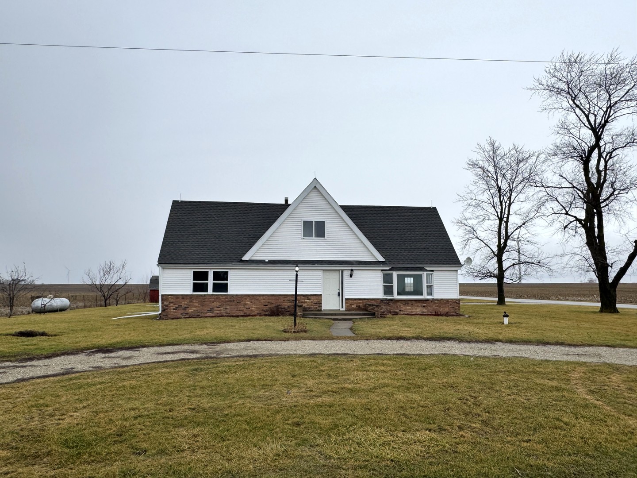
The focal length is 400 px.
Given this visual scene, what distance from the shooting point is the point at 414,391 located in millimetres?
7766

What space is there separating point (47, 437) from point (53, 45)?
1507cm

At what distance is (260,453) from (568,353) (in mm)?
10724

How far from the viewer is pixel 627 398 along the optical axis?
25.2 feet

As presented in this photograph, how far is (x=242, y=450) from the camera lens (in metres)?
5.36

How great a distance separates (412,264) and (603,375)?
14.7 metres

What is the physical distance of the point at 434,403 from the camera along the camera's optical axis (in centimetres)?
711

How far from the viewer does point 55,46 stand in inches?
612

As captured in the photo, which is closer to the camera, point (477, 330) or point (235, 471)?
point (235, 471)

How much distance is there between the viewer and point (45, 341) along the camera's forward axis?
45.2ft

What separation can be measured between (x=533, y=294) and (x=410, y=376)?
6560cm

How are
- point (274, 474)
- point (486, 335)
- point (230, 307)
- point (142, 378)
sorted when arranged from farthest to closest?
point (230, 307) → point (486, 335) → point (142, 378) → point (274, 474)

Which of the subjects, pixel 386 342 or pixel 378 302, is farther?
pixel 378 302

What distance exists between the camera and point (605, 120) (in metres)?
28.1

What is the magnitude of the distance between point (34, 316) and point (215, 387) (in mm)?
24747

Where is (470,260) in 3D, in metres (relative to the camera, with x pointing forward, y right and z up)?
(28.92, 11.00, -1.59)

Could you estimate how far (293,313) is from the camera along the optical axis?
22.2 m

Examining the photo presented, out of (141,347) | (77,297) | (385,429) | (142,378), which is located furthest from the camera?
(77,297)

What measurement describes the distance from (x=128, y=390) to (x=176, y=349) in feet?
14.8

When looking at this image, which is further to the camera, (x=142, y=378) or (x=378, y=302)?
(x=378, y=302)

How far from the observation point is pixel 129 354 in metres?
11.6

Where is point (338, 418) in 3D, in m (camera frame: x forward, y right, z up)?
(6.44, 0.32, -2.89)

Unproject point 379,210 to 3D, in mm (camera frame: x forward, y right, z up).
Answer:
(28562, 4381, 2072)
